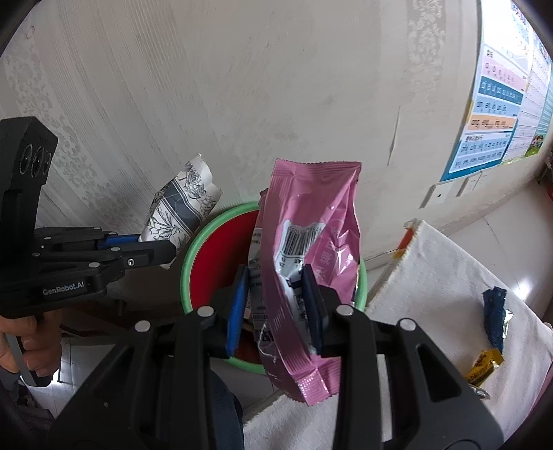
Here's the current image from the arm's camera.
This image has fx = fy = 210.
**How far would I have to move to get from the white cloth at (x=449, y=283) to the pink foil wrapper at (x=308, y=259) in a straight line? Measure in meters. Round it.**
0.27 meters

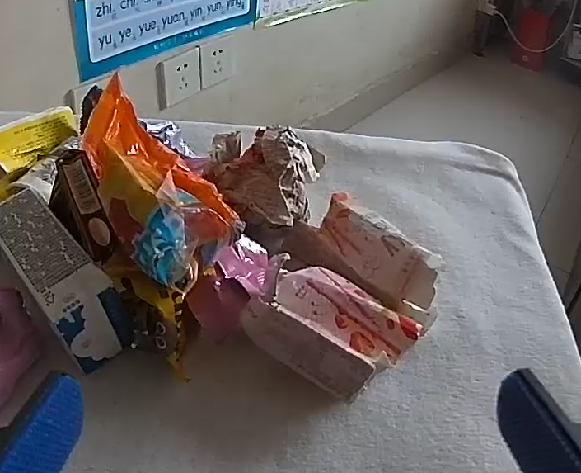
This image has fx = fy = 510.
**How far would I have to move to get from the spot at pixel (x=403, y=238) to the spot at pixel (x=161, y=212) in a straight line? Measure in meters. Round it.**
0.15 meters

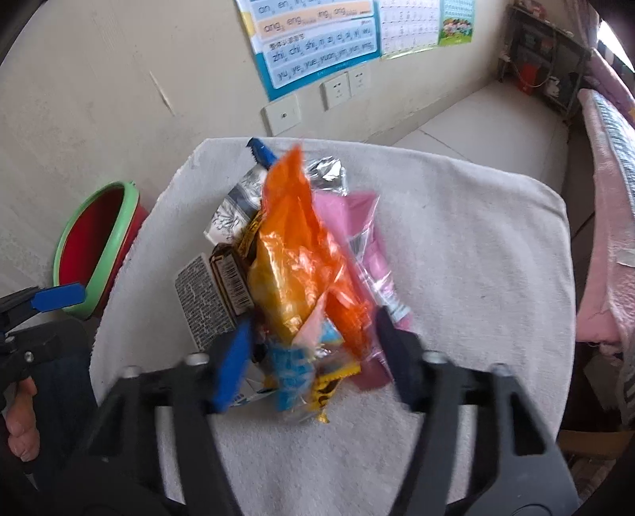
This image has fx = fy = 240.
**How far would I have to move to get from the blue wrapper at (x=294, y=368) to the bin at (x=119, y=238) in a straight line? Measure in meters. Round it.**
0.29 meters

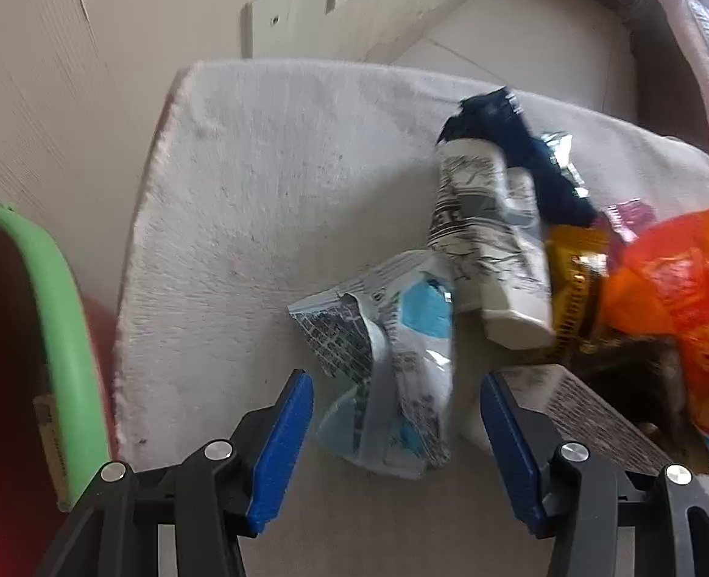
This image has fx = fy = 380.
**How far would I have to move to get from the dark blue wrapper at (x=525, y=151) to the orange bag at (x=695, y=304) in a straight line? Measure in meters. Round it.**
0.10 meters

